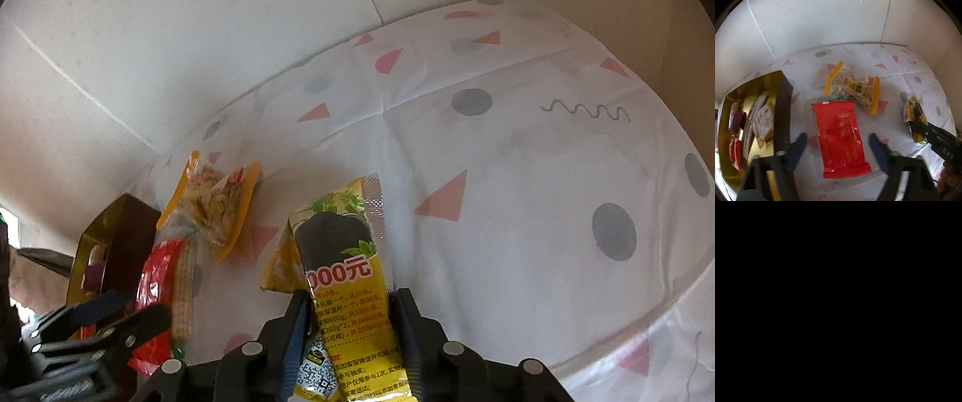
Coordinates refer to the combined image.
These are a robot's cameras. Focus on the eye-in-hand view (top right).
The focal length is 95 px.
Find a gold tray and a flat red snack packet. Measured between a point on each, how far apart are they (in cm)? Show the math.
Gold tray: at (781, 108), depth: about 13.6 cm
Flat red snack packet: at (840, 134), depth: about 12.1 cm
Difference across the image: about 10.1 cm
Depth difference = 13.6 - 12.1 = 1.5 cm
Straight-line distance = sqrt(difference across the image^2 + depth difference^2) = sqrt(10.1^2 + 1.5^2) = 10.2 cm
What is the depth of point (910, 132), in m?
0.13
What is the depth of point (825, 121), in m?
0.13
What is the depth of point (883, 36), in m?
0.25
